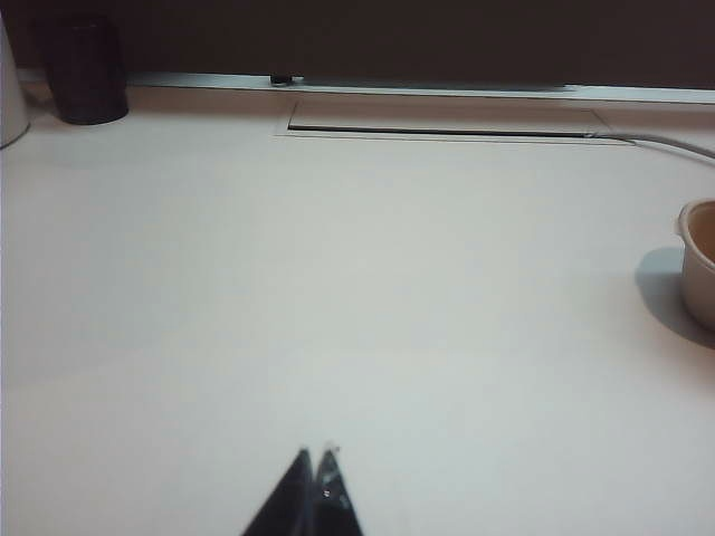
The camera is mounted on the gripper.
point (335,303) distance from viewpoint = 32.1 centimeters
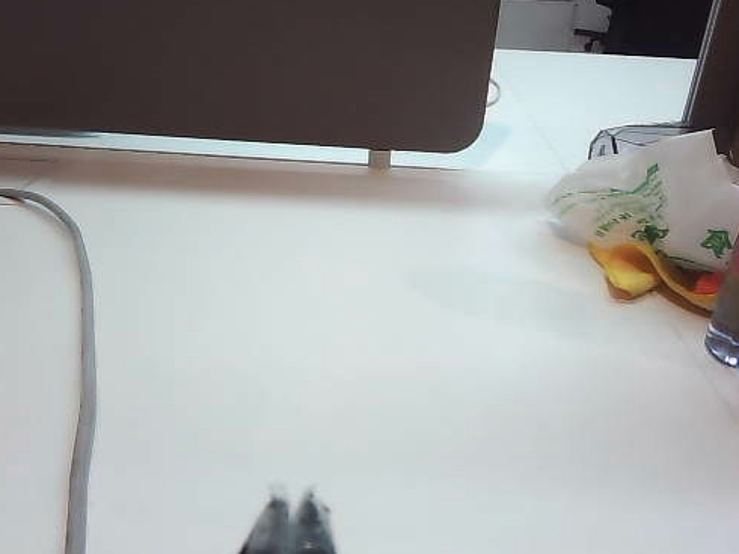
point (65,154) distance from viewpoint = 68.7 centimeters
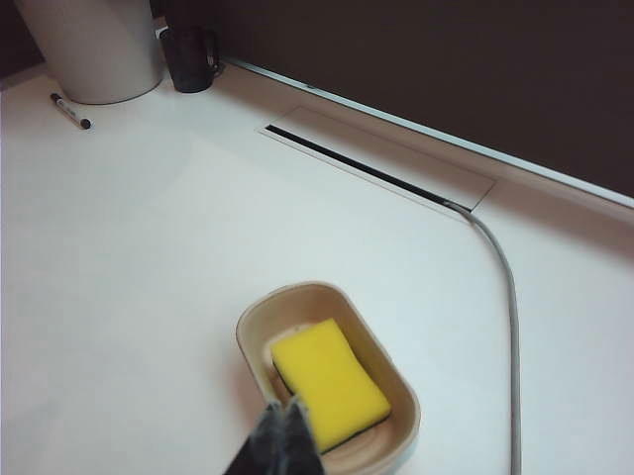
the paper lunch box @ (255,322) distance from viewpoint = 43.9 centimeters
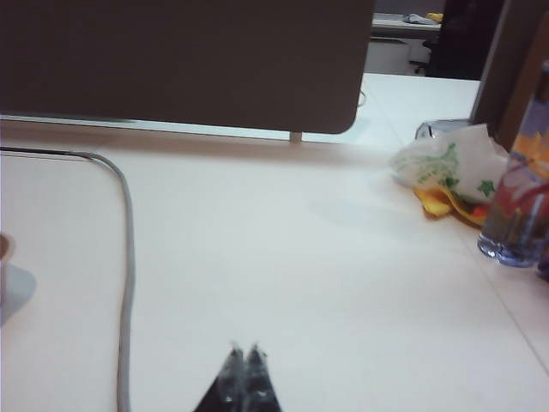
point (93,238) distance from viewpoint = 41.6 centimeters
